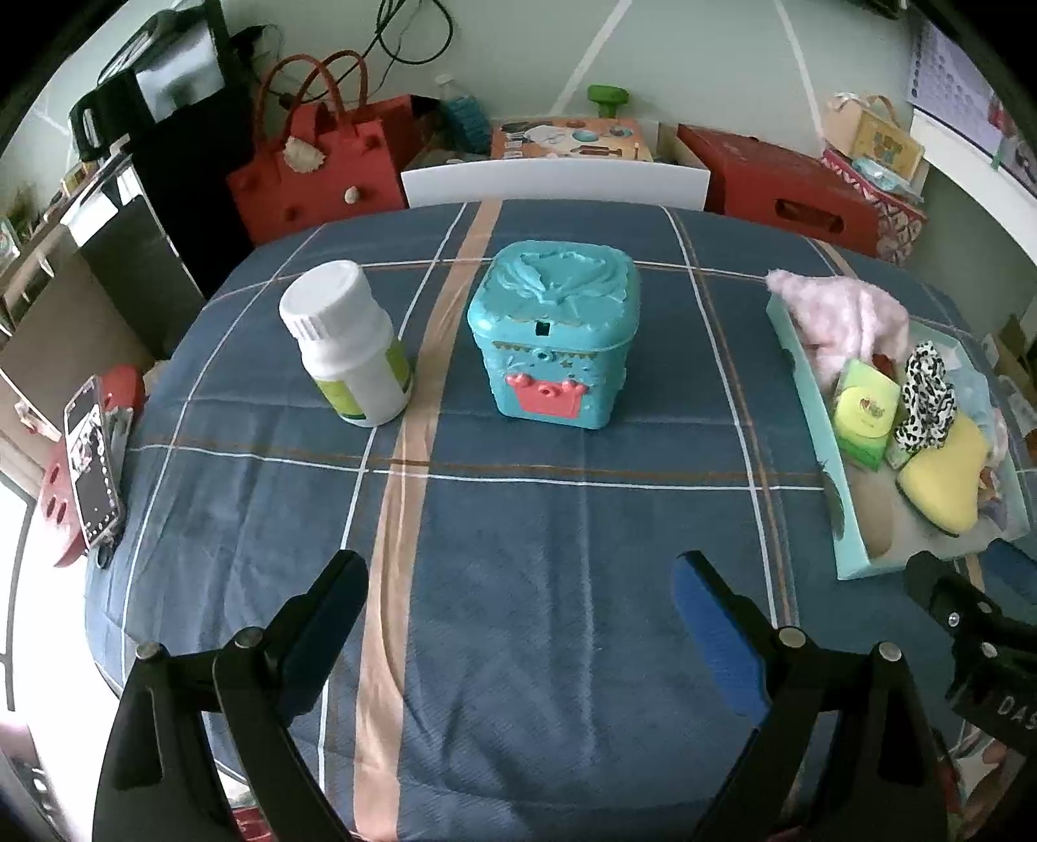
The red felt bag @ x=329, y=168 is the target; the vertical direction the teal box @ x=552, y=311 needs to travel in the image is up.
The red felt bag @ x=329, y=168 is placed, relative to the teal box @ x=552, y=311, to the left in this shot.
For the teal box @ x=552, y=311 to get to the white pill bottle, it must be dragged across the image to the left.
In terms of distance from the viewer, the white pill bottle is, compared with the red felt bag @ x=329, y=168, closer.
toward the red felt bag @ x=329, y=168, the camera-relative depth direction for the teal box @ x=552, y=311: farther
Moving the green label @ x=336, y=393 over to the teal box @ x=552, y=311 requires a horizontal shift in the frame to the right.
